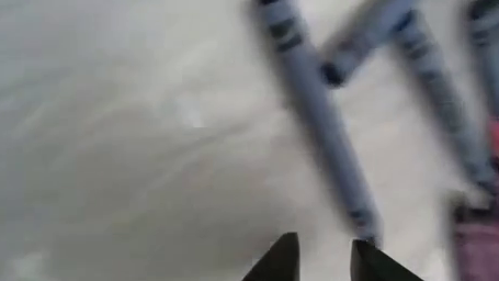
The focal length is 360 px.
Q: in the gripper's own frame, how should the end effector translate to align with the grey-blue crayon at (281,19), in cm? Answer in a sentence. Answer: The end effector points straight at the grey-blue crayon at (281,19) after shifting 1.3 cm to the left and 6.5 cm up.
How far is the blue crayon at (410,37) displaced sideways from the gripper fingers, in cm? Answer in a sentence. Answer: Laterally, the blue crayon at (410,37) lies away from the gripper tips by 2.7 cm to the right.
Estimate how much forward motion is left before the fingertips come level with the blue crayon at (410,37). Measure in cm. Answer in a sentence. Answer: Projected onto the approach axis, the distance from the fingertips to the blue crayon at (410,37) comes to 2.4 cm.
